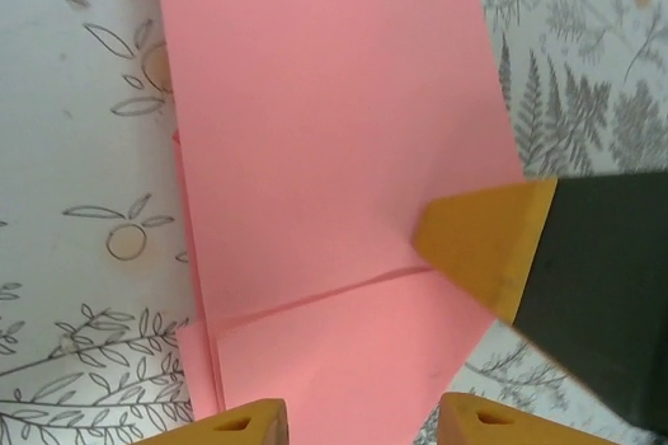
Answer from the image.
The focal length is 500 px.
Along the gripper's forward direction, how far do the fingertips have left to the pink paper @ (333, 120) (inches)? 2.7 inches more.
